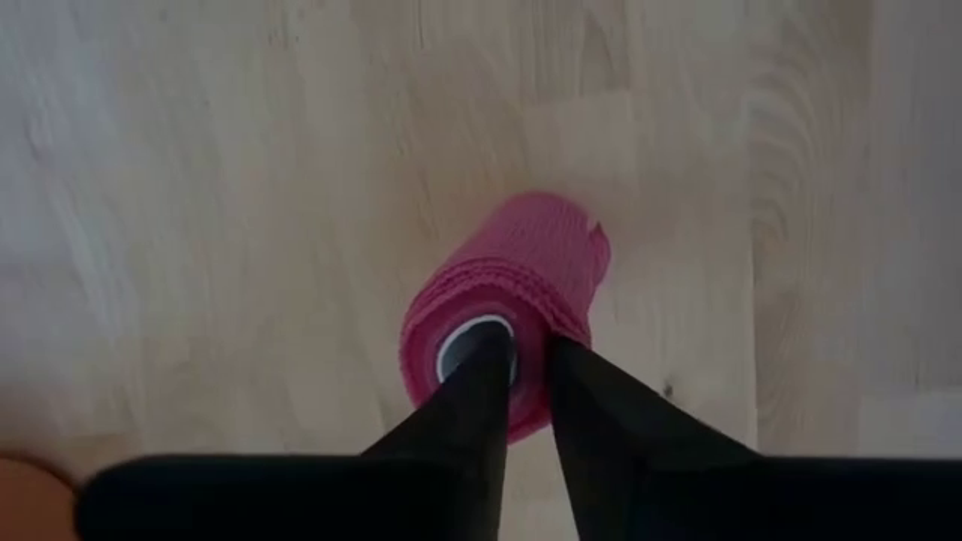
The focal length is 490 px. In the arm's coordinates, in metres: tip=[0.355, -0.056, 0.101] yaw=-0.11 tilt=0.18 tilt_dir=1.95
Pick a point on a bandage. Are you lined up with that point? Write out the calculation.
Bandage: pixel (504, 313)
Going straight down, the gripper lands at: (529, 359)
Offset right in the picture: about -0.005 m
Offset up in the picture: about 0.011 m
Picture right, in the arm's axes = (cos(yaw), sin(yaw)) = (cos(-0.11), sin(-0.11)) = (0.994, -0.110)
Picture up, in the arm's axes = (-sin(yaw), cos(yaw)) = (0.110, 0.994)
Move = offset right * picture right + offset up * picture up = -0.005 * (0.994, -0.110) + 0.011 * (0.110, 0.994) = (-0.004, 0.011) m
Target = tip + move = (0.355, -0.056) + (-0.004, 0.011) = (0.351, -0.045) m
Length of the move = sqrt((-0.004)^2 + 0.011^2) = 0.012 m
Lined up (within 0.02 m)? 0.012 < 0.02, so yes
